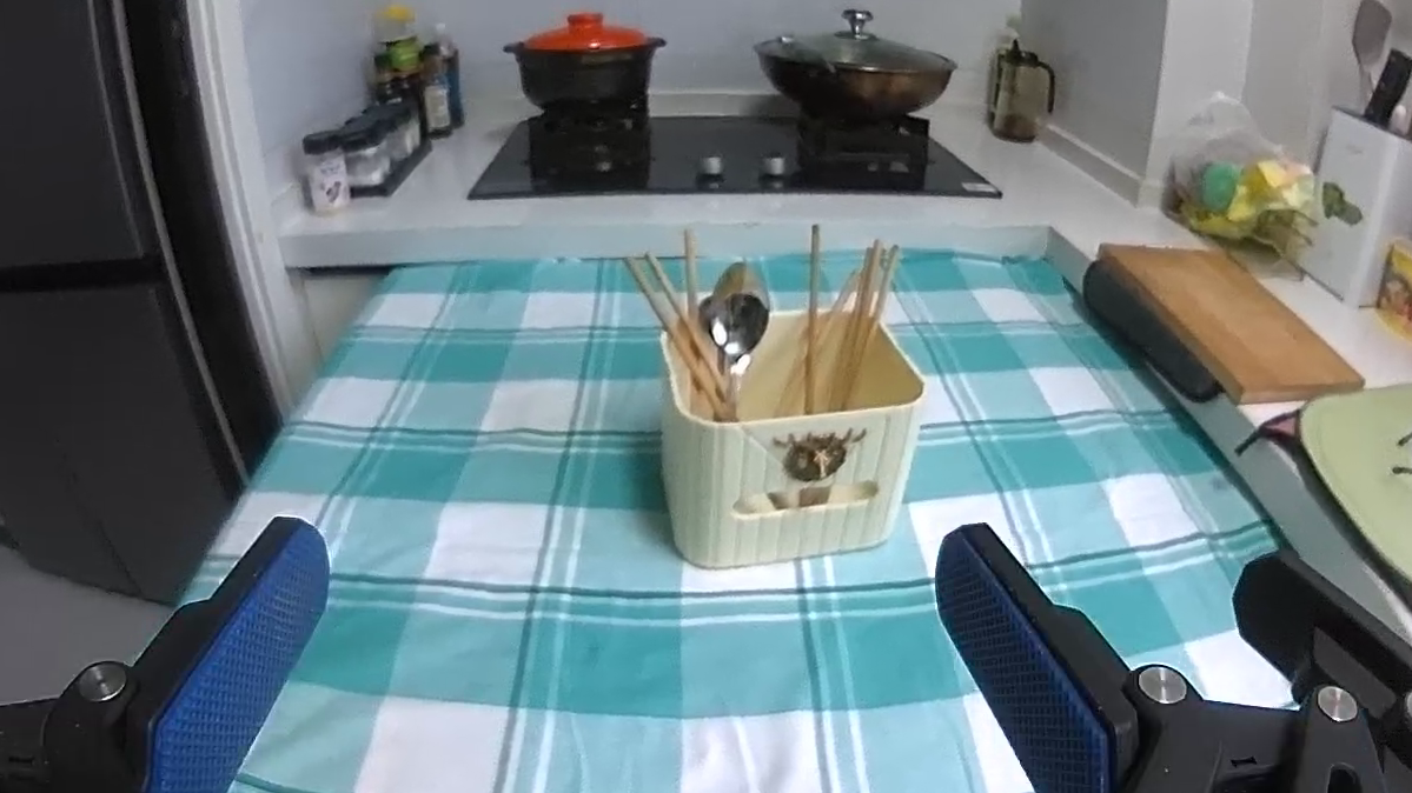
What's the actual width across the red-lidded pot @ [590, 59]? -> 197 mm
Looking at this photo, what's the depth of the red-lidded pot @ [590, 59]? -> 983 mm
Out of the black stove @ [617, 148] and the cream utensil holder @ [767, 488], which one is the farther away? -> The black stove
